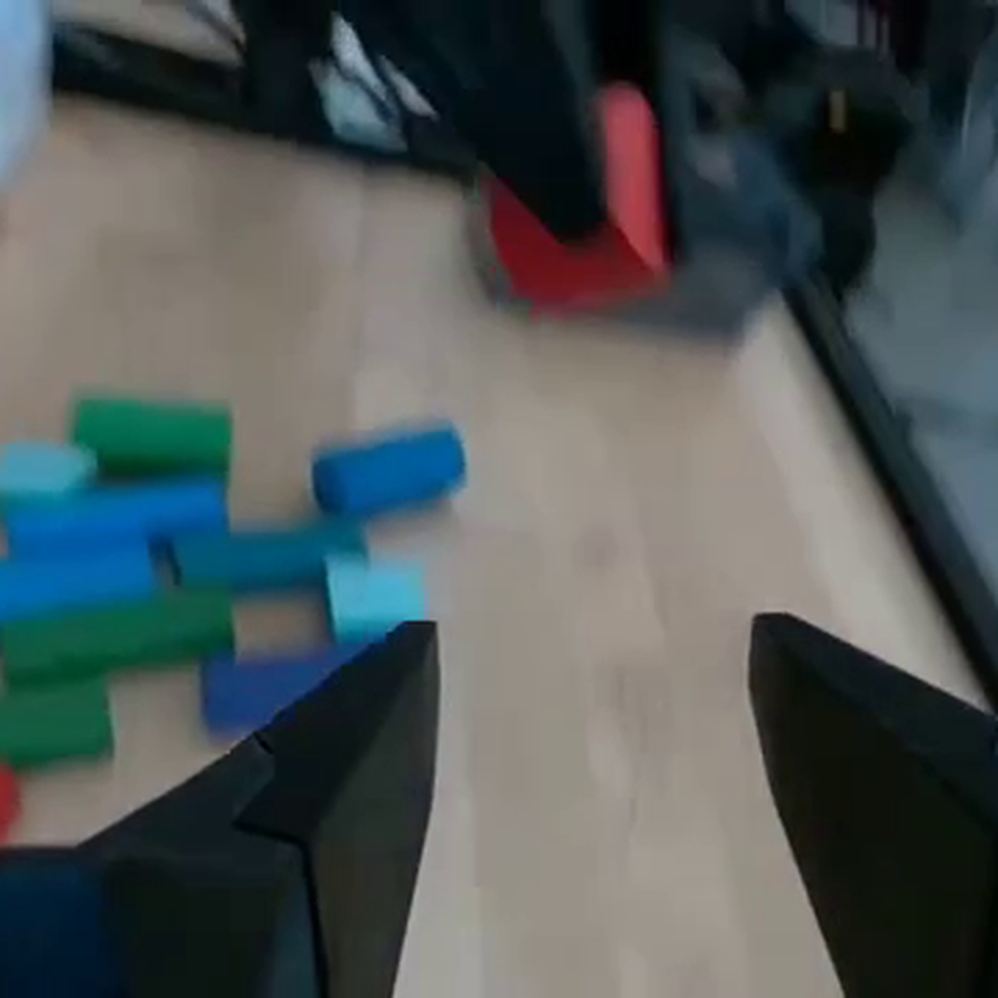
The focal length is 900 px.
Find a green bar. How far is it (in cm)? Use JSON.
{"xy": [148, 439], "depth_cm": 35.0}
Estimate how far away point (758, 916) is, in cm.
31.7
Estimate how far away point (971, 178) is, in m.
3.521
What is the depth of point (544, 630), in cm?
37.5
